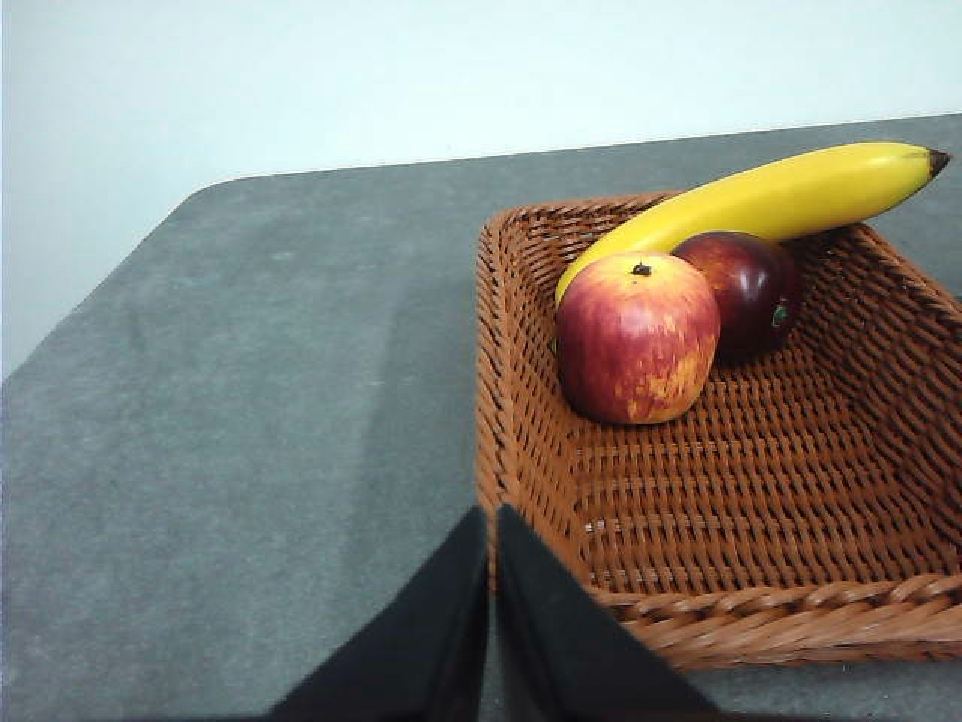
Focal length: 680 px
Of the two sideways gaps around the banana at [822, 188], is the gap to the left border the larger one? yes
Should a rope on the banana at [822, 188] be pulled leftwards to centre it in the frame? yes
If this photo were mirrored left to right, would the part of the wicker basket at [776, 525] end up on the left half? yes
